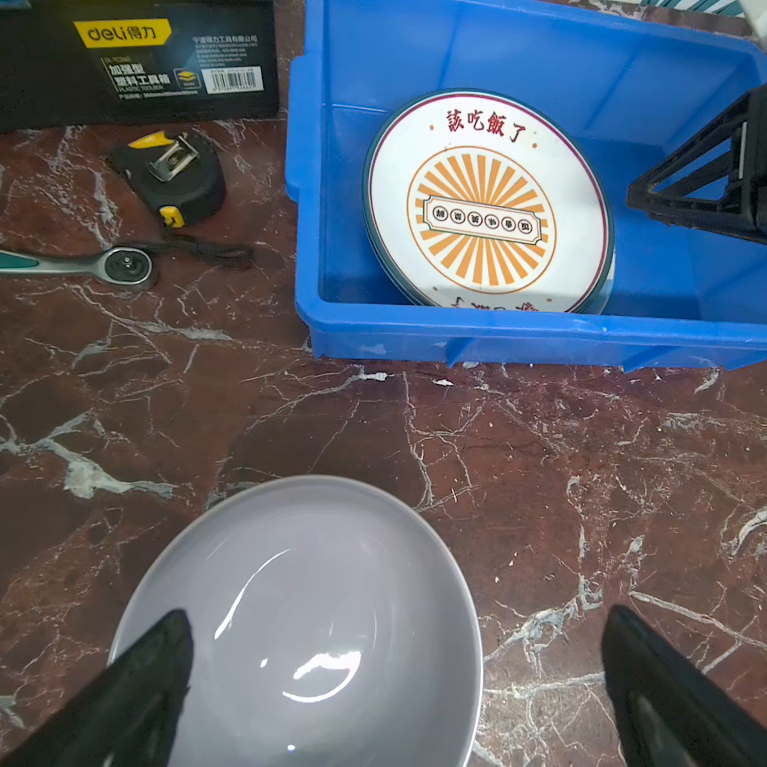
(1) After mirroring the image horizontally, which of the two has the smaller x coordinate, the tape measure or the green-handled ratchet?
(1) the tape measure
(2) the green-handled ratchet
Solution: (1)
(2) To drag the green-handled ratchet away from the tape measure, should I pull it rightward in the picture?
(1) yes
(2) no
Solution: (2)
